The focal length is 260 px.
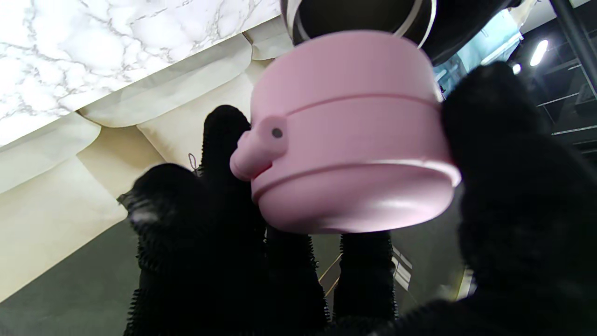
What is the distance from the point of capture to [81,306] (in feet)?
1.393

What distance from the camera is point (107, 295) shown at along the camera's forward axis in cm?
44.7

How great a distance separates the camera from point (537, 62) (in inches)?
136.16

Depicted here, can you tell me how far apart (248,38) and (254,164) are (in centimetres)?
76.3

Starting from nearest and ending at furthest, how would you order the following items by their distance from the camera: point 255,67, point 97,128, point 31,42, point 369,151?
point 369,151 < point 31,42 < point 97,128 < point 255,67

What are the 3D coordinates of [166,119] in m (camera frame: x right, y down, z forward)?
(-0.289, -0.119, 0.586)

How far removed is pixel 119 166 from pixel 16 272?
22.7cm

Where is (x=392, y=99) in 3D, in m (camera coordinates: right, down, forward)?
(0.029, -0.021, 0.074)

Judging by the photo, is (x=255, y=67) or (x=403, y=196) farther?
(x=255, y=67)

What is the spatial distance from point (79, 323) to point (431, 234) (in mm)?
1006

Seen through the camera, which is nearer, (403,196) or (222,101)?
(403,196)

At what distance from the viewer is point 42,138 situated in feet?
1.448

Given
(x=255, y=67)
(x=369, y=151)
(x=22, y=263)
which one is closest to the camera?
(x=369, y=151)

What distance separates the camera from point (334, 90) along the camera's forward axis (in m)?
0.076

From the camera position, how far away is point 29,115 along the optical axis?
326mm

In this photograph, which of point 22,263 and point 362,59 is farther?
point 22,263

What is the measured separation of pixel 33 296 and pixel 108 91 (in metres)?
0.348

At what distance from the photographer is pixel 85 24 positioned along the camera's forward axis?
268 mm

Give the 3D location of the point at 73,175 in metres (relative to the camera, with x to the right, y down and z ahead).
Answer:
(-0.408, 0.008, 0.471)

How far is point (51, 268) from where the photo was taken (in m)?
0.418

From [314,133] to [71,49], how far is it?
353 mm

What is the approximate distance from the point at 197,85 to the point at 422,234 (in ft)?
2.855

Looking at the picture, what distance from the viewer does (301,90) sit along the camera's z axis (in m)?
0.079
